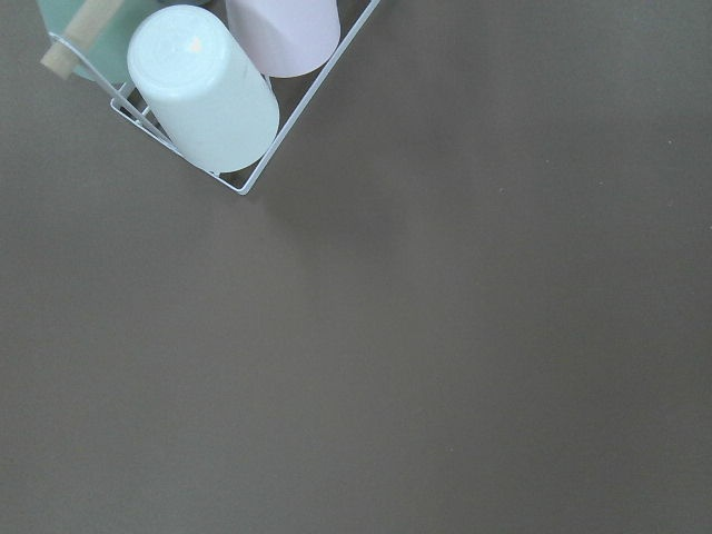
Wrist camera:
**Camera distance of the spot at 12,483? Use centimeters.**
About 41.4 cm

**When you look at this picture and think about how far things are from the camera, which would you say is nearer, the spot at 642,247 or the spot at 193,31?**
The spot at 193,31

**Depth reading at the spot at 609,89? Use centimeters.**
About 44.0 cm

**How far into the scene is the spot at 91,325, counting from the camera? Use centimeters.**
About 42.4 cm

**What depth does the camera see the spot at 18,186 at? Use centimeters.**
About 43.2 cm

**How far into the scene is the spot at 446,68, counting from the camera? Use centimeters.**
About 44.1 cm

